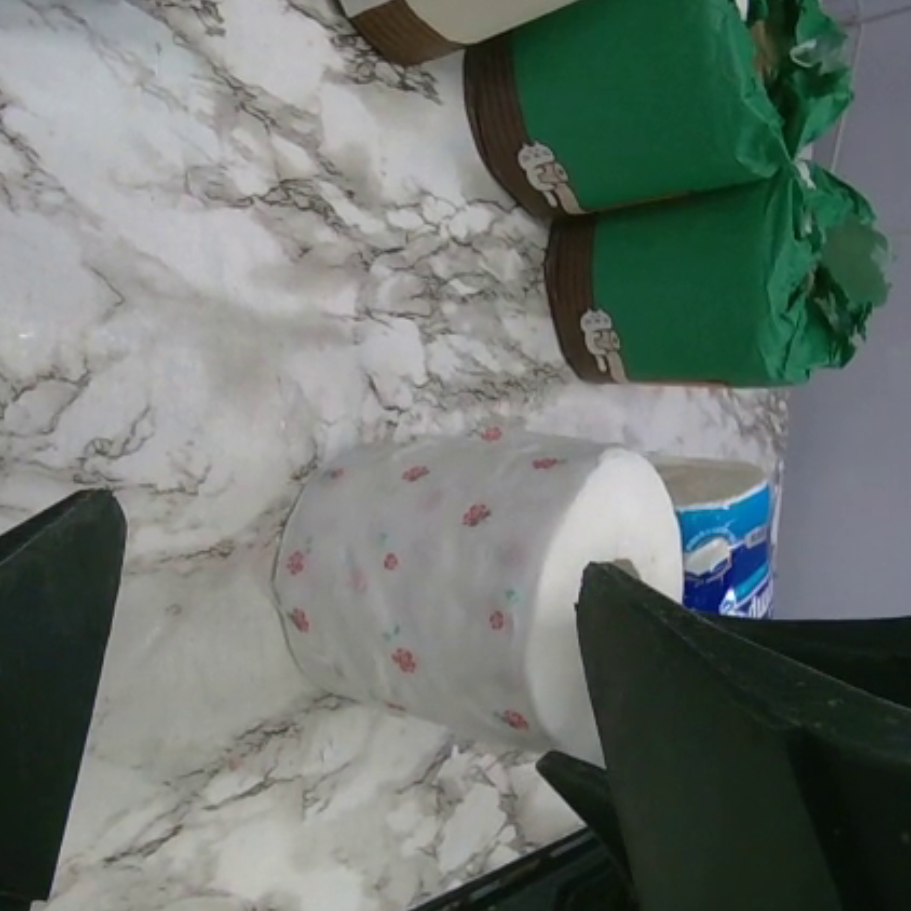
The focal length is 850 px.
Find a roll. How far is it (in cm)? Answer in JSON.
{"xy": [437, 553], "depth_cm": 27.7}
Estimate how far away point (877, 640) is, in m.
0.233
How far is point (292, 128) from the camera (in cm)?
31.7
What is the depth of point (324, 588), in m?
0.308
